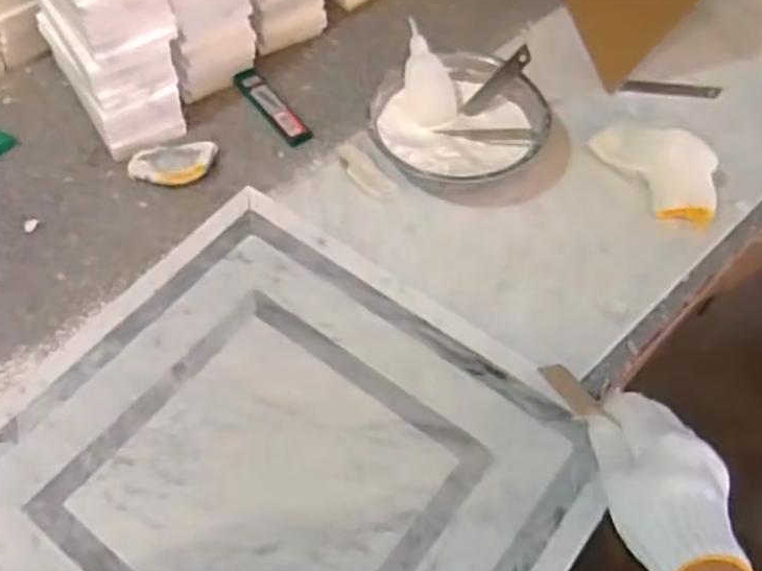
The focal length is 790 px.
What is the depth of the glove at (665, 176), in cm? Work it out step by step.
Edge pixels: (611, 125), (708, 223)
Real size ≈ 12.5 cm
Apparent size = √((708 − 611)² + (223 − 125)²) = 138 px
Distance = focal length × real size / apparent size = 790 × 12.5 / 138 = 71.6 cm
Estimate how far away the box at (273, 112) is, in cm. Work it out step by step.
Edge pixels: (241, 72), (305, 142)
Real size ≈ 9.6 cm
Apparent size = √((305 − 241)² + (142 − 72)²) = 95 px
Distance = focal length × real size / apparent size = 790 × 9.6 / 95 = 79.8 cm
